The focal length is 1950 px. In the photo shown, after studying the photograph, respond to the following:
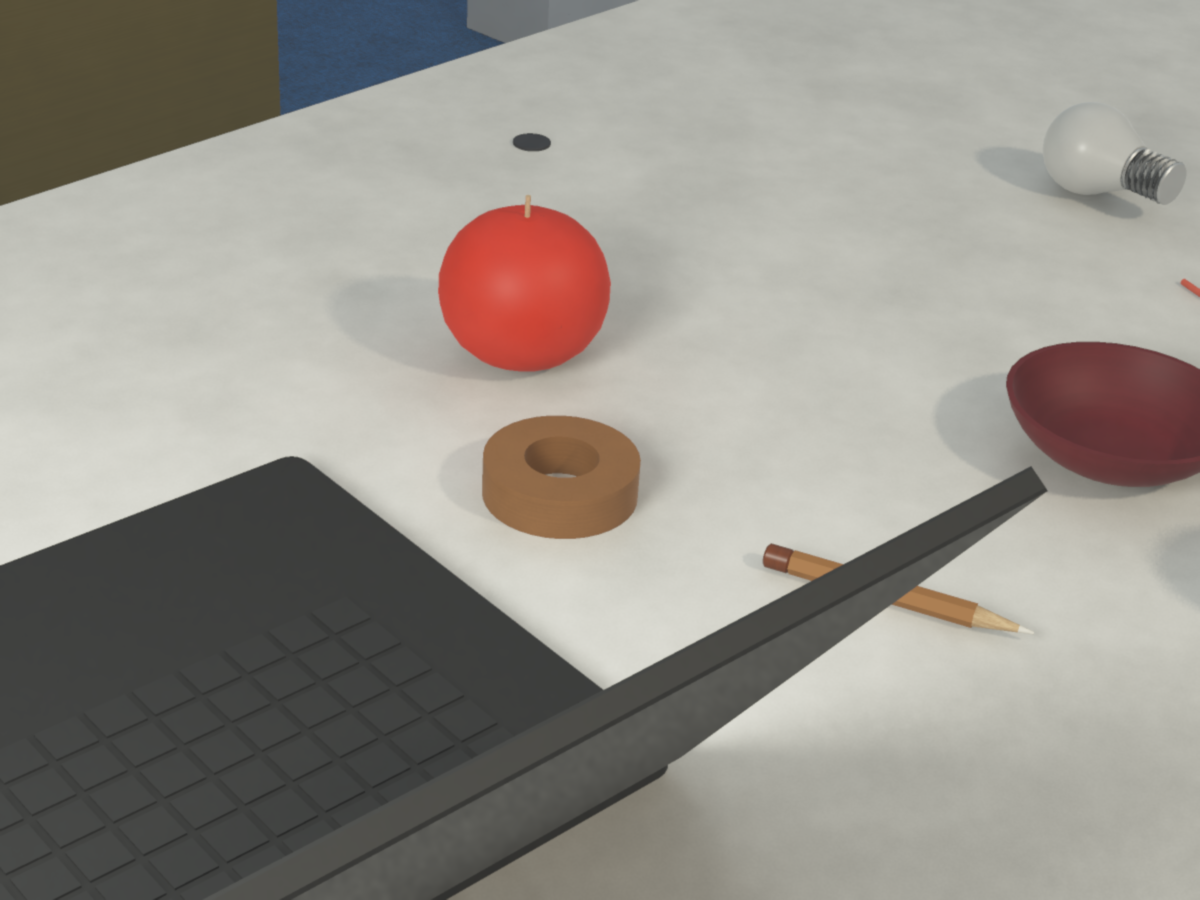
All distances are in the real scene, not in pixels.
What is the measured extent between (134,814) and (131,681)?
6.9 centimetres

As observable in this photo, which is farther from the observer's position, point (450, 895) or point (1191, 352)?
point (1191, 352)

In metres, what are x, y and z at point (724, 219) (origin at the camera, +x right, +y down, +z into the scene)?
(0.068, -0.127, 1.071)

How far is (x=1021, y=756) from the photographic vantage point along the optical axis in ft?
2.322

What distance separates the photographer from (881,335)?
3.181ft

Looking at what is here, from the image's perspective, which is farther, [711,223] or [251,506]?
[711,223]

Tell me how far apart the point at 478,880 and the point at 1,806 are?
6.23 inches

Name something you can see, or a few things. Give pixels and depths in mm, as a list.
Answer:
- pencil [911,602]: 773 mm
- bulb [1107,156]: 1089 mm

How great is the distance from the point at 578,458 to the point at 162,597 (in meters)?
0.195

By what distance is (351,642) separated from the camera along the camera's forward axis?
0.720 metres

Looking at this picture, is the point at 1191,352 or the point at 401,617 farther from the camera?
the point at 1191,352

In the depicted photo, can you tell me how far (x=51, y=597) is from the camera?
734mm

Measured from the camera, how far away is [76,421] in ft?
2.824

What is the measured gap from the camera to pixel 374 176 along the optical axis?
3.582ft

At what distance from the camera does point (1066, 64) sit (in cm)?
130.1

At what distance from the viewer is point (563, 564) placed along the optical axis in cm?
79.1

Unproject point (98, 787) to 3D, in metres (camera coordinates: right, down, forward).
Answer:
(-0.167, 0.113, 0.649)

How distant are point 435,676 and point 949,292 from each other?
423 millimetres
